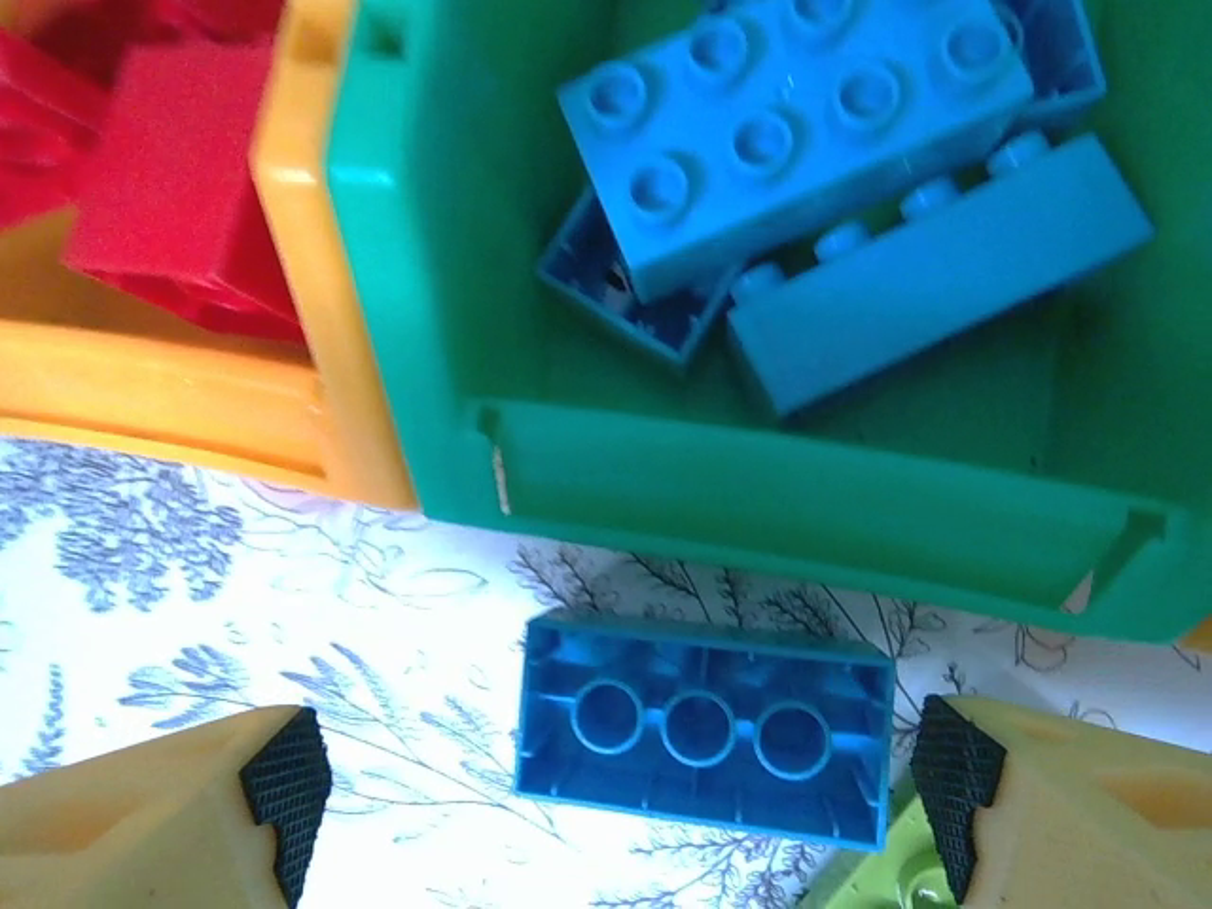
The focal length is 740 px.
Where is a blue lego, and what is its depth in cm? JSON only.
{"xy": [701, 730], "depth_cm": 12.5}
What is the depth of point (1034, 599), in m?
0.109
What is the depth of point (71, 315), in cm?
16.7
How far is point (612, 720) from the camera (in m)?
0.129
